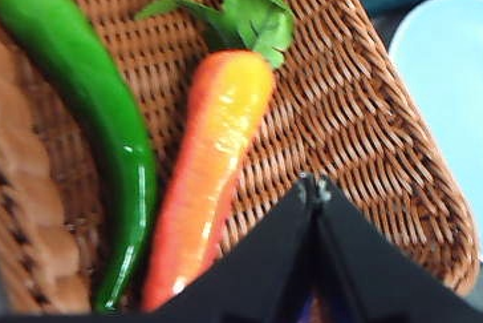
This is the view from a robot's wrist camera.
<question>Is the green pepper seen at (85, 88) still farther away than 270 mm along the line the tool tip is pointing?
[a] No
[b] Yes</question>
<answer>a</answer>
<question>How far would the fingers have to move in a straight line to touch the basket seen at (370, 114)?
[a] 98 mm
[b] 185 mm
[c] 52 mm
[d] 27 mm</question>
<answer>b</answer>
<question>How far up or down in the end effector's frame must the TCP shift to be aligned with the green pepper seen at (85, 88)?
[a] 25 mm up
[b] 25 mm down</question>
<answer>b</answer>
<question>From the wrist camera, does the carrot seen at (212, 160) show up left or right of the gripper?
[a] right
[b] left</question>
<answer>b</answer>
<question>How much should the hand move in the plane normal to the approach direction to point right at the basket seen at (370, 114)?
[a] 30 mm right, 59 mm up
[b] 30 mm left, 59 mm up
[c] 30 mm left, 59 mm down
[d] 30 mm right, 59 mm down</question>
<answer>d</answer>
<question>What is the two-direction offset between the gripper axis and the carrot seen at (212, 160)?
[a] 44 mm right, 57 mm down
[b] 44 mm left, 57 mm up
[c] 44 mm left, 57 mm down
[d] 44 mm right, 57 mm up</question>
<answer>c</answer>
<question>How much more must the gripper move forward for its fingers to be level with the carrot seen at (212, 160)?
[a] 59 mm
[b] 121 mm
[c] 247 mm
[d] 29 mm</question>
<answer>b</answer>
